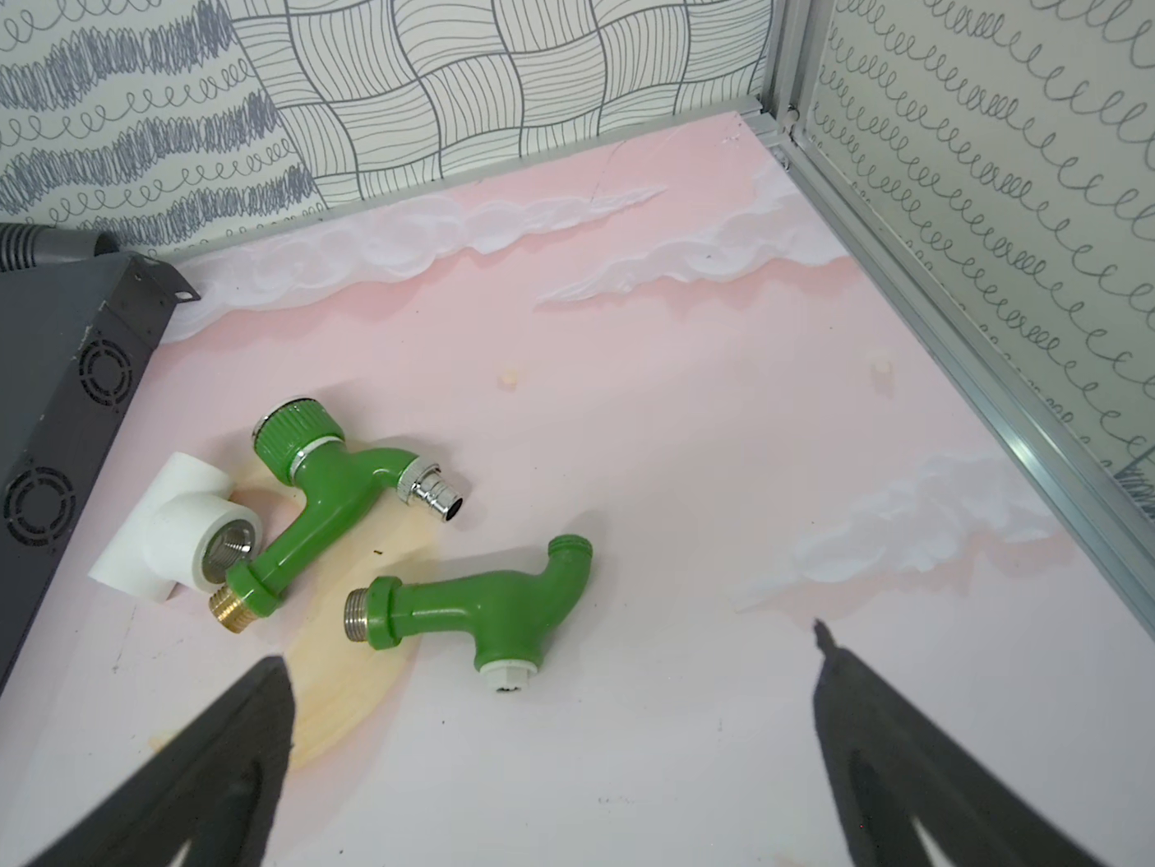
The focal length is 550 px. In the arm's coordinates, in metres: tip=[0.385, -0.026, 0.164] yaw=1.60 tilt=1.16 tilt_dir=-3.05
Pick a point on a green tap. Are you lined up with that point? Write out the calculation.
Green tap: pixel (504, 608)
Going straight down, the gripper lands at: (602, 783)
Error right in the picture: about -0.035 m
Error up in the picture: about 0.053 m
Picture right, in the arm's axes = (cos(yaw), sin(yaw)) = (cos(1.60), sin(1.60)) = (-0.029, 1.000)
Picture up, in the arm's axes = (-sin(yaw), cos(yaw)) = (-1.000, -0.029)
Move = error right * picture right + error up * picture up = -0.035 * (-0.029, 1.000) + 0.053 * (-1.000, -0.029) = (-0.052, -0.037) m
Target = tip + move = (0.385, -0.026) + (-0.052, -0.037) = (0.333, -0.063) m
Length of the move = sqrt((-0.052)^2 + (-0.037)^2) = 0.064 m
Lined up (within 0.02 m)? 0.064 >= 0.02, so no
